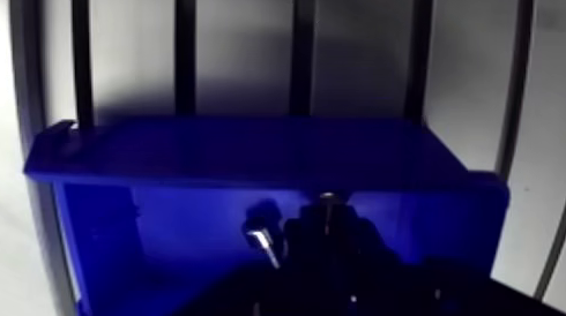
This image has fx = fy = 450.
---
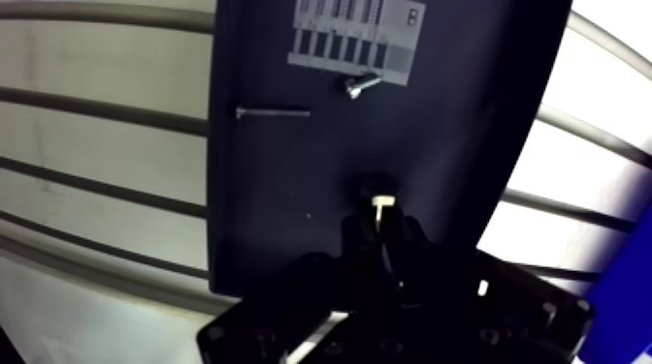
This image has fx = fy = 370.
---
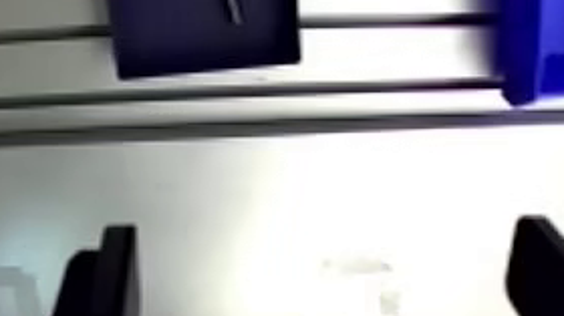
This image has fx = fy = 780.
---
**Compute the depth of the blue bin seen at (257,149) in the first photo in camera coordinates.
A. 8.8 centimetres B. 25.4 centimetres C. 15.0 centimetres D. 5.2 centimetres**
C

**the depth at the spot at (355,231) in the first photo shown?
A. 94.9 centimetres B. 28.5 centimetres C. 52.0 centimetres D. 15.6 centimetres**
D

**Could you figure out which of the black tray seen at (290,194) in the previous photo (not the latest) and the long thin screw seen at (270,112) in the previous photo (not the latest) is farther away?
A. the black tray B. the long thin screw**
A

